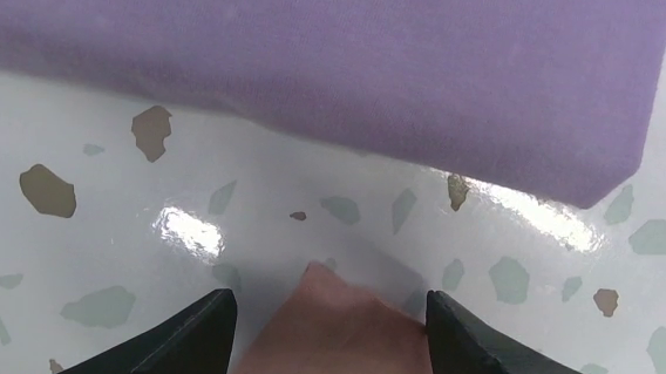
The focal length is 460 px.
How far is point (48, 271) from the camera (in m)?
0.149
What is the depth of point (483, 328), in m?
0.107
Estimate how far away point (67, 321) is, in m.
0.152
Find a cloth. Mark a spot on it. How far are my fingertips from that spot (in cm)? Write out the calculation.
Where the fingertips would meet: pixel (329, 299), depth ≈ 14.8 cm
Cloth: pixel (496, 61), depth ≈ 11.5 cm
Forward = object depth − fingertip depth = 11.5 − 14.8 = -3.3 cm
Right of the fingertips ≈ 4.4 cm
Down from the fingertips ≈ -6.5 cm
Straight-line distance = √(forward² + right² + down²) = √((-3.3)² + 4.4² + (-6.5)²) = 8.5 cm
